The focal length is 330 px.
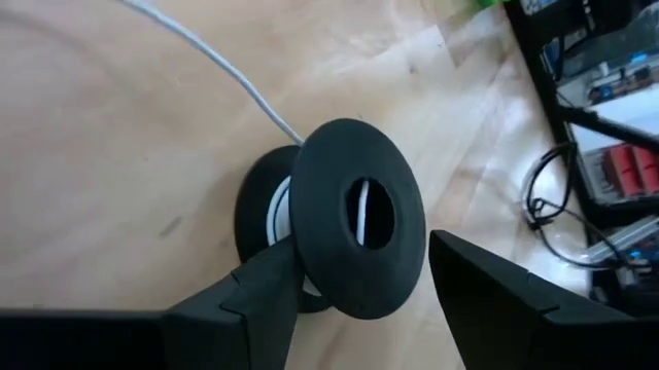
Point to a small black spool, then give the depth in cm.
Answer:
(355, 231), 10.5 cm

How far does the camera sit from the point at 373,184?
0.116 m

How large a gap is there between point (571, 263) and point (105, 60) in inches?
21.33

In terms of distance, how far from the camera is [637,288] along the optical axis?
66.8 centimetres

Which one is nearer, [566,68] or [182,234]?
[182,234]

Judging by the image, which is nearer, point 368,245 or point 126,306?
point 126,306

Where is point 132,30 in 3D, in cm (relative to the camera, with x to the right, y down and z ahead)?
(-6.2, -4.9, 10.3)

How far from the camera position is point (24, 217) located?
3.01 inches

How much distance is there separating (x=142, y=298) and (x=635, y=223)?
740 millimetres

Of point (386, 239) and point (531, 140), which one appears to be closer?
point (386, 239)

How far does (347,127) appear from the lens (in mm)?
112

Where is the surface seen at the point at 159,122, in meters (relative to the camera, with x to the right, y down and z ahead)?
(-0.054, -0.020, 0.103)

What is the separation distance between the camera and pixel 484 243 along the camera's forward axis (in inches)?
10.19

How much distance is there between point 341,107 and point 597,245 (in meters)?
0.616

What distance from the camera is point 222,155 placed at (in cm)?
11.6

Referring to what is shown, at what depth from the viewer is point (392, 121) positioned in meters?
0.201

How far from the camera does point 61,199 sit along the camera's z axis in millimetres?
82
